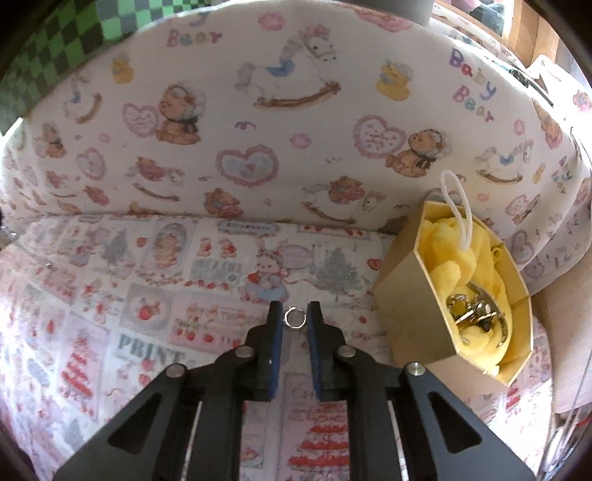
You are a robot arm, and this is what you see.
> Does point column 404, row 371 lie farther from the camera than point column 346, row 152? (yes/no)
No
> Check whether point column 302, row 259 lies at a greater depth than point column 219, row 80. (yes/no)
Yes
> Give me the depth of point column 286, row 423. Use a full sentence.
In this image, the depth of point column 286, row 423 is roughly 9.3 cm.
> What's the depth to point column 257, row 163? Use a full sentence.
The camera is separated from point column 257, row 163 by 12.1 cm.
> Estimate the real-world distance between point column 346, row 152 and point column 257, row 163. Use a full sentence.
Point column 257, row 163 lies at a distance from point column 346, row 152 of about 5.0 cm.
